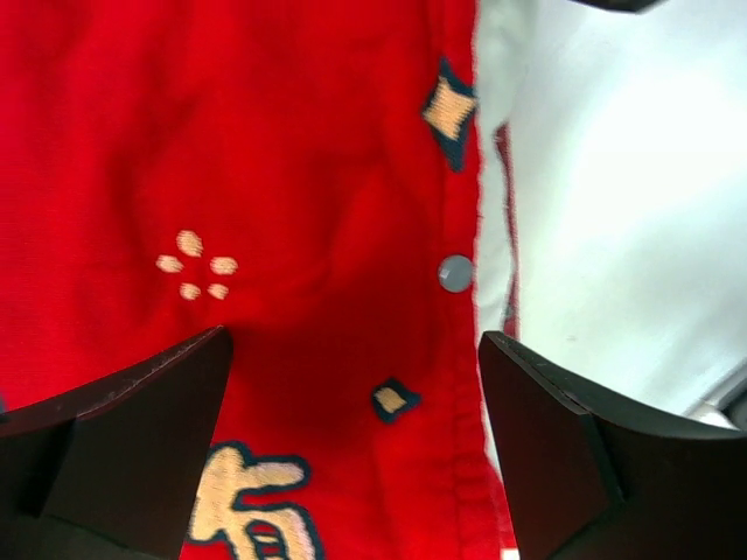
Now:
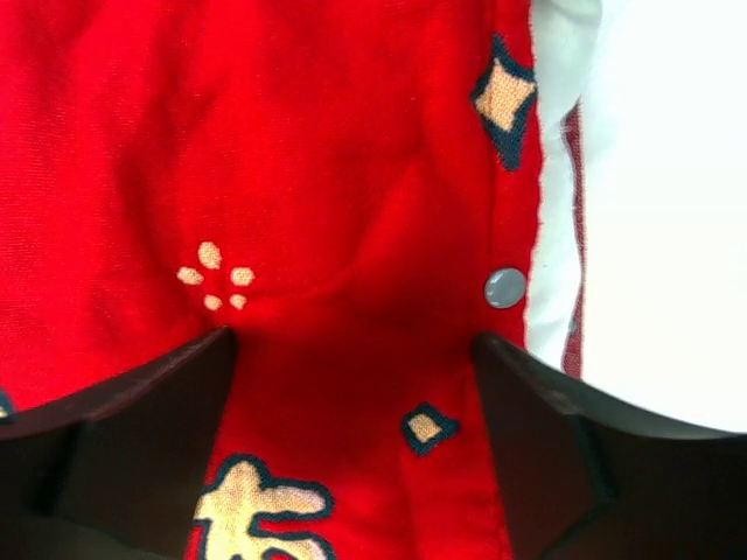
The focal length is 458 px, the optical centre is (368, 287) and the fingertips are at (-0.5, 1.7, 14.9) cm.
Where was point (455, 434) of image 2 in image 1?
[417, 405]
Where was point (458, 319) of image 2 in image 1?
[417, 302]
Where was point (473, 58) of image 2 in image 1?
[423, 77]
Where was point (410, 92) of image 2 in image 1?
[371, 106]
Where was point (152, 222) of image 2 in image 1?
[135, 213]
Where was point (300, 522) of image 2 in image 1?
[281, 493]
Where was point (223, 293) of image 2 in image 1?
[203, 281]
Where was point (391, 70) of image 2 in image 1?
[355, 87]
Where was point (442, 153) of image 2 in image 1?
[397, 156]
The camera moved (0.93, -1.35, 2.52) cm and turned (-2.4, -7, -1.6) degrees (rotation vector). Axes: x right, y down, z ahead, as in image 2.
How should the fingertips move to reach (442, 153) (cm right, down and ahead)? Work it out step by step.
Same point in image 1: (397, 156)
Lens distortion: small
Without the rotation = (397, 156) rotated by (2.4, 7, 1.6) degrees = (459, 134)
Disparity in y = 134 - 153 = -19 px
Pixels from centre = 134 - 287 = -153 px
Depth = (focal length · move down - pixels from centre · move ahead) / disparity = (458 · (-1.35) - (-153) · 2.52) / (-19) = (-618.3 - (-385.56)) / (-19) = -232.74 / (-19) = 12.2 cm
Right of the camera = (x - centre x) · depth / focal length = (442 - 368) · 12.2 / 458 = 2.0 cm
Down from the camera = (y - centre y) · depth / focal length = (153 - 287) · 12.2 / 458 = -3.6 cm
From the fingertips = (right, down, depth) - fingertips = (2.0, -3.6, 12.2) - (-0.5, 1.7, 14.9) = (2.5, -5.3, -2.7) cm
Between the fingers? no
